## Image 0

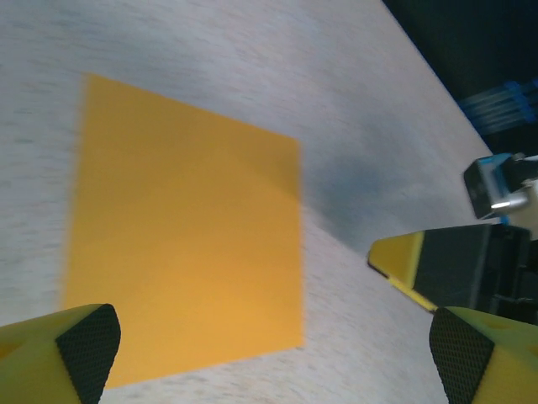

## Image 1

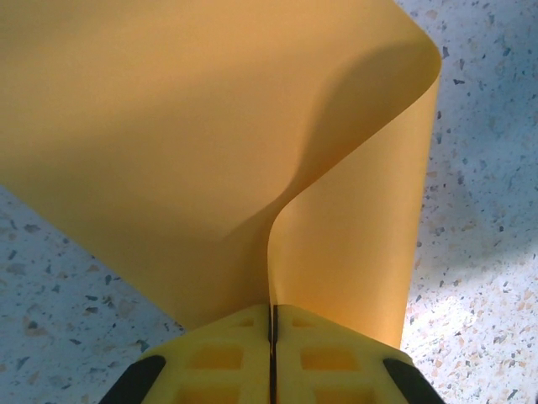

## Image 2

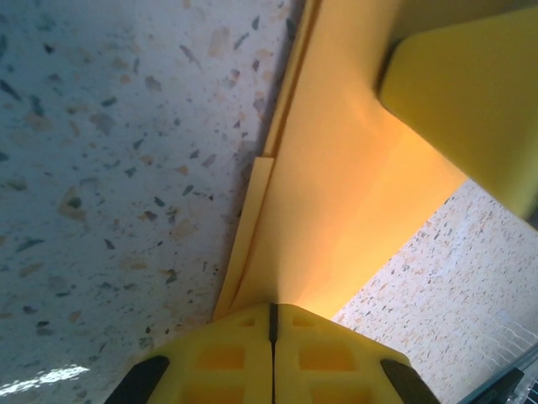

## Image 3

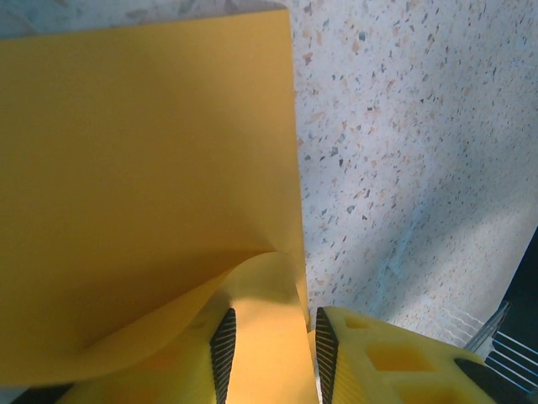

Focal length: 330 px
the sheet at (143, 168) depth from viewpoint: 2.4 inches
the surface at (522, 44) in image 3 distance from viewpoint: 6.6 inches
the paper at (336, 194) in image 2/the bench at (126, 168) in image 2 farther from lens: The paper
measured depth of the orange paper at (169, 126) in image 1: 3.1 inches
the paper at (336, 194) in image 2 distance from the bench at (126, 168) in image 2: 2.1 inches
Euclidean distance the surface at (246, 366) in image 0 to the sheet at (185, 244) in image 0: 4.3 inches
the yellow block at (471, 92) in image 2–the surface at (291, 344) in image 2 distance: 2.3 inches
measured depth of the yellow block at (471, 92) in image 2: 2.3 inches
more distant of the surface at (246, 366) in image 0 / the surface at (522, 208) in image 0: The surface at (246, 366) in image 0
